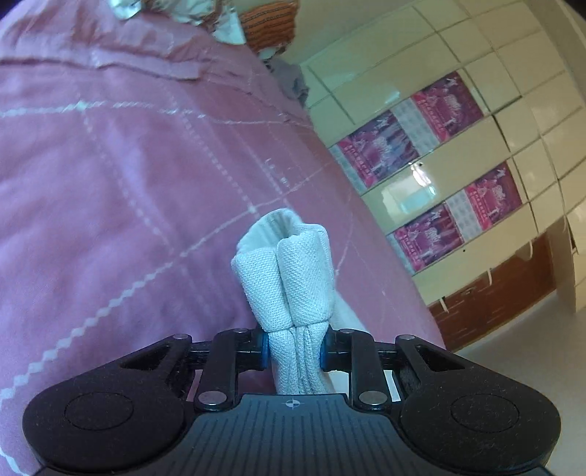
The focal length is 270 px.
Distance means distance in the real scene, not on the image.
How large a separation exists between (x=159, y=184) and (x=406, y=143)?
186.7cm

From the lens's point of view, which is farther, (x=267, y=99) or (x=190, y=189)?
(x=267, y=99)

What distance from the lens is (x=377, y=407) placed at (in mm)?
58

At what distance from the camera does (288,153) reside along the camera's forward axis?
42.4cm

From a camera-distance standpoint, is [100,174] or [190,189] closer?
[100,174]

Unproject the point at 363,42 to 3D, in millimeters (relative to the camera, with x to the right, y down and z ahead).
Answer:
(478, -1424, 1404)

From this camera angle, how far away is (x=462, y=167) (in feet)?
5.291

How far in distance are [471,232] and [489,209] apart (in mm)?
239

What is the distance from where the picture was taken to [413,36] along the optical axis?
51.22 inches

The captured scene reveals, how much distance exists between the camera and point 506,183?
1565 millimetres

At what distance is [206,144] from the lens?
21.1 centimetres

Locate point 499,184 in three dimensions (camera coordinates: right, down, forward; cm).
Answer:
(154.5, -51.5, 158.5)

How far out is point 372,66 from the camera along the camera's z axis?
146.8 centimetres

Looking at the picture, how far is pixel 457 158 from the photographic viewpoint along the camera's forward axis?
1.597m

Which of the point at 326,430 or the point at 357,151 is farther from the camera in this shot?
the point at 357,151

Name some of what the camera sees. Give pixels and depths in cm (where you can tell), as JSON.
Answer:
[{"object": "pink bedspread", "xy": [121, 204]}, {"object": "pale cream pants", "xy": [289, 278]}, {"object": "orange cushion", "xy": [271, 22], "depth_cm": 68.0}]

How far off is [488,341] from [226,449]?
11.944ft

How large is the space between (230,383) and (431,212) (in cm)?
203.1
